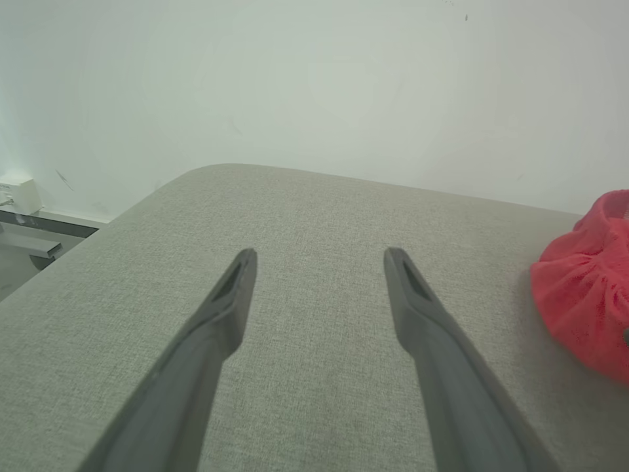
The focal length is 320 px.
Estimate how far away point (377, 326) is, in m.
0.238
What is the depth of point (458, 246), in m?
0.328
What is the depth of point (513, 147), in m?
0.579
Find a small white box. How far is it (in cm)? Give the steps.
Position in the image: (15, 187)
Opposite edges: (10, 174), (24, 214)
Size in the image = sqrt((24 - 10)**2 + (214 - 174)**2) = 42 px
Actual size ~ 10.1 cm
Depth = focal length * actual size / size in the image = 320 * 10.1 / 42 = 77.0 cm
